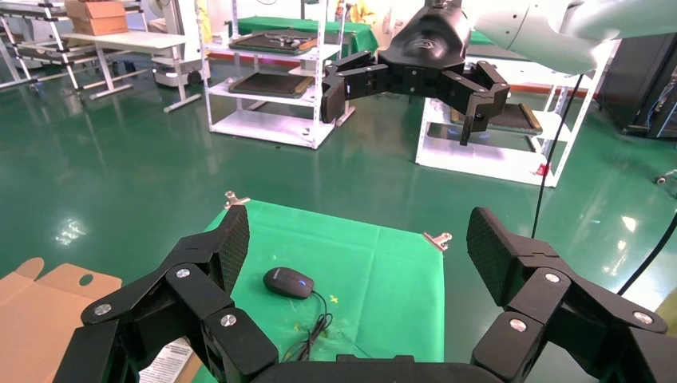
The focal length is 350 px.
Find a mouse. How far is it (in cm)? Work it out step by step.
Location: (285, 281)
Opposite edges: (265, 275), (312, 290)
Span in pixels = sqrt((312 - 265)^2 + (290 - 275)^2) = 49 px
Actual span: about 10.3 cm
Depth = focal length * actual span / span in pixels = 350 * 10.3 / 49 = 73.6 cm
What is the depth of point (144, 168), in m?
2.421
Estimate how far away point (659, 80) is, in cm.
293.0
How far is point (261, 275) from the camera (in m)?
0.757
